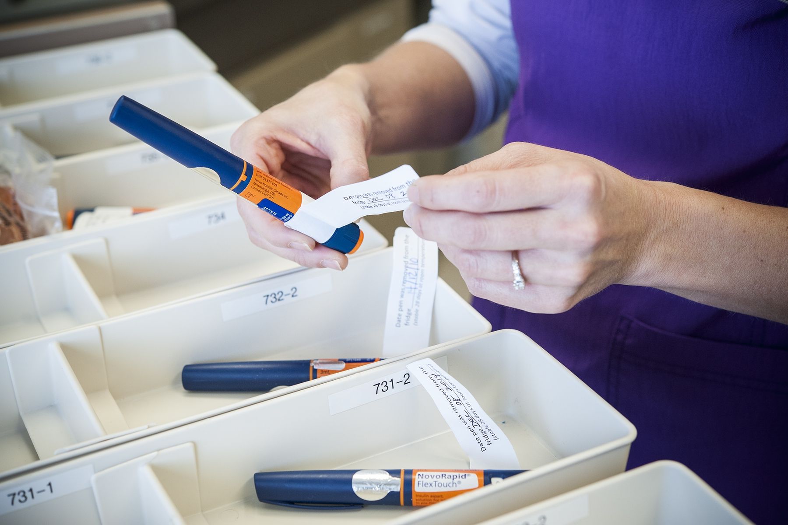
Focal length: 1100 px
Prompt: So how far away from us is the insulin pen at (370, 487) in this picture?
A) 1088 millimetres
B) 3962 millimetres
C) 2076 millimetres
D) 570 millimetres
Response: D

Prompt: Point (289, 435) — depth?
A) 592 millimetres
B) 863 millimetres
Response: A

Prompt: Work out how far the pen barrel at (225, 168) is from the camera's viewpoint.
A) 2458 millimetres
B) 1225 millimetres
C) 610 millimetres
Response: C

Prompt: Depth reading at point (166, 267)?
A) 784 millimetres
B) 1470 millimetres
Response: A

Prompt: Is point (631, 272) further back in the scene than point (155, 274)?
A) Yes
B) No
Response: B

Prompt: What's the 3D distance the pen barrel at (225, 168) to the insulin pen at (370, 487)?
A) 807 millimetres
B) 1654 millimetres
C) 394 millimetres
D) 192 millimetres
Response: D

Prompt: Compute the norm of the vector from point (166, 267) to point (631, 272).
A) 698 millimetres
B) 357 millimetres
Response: B

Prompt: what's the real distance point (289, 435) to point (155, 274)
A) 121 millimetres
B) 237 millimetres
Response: B

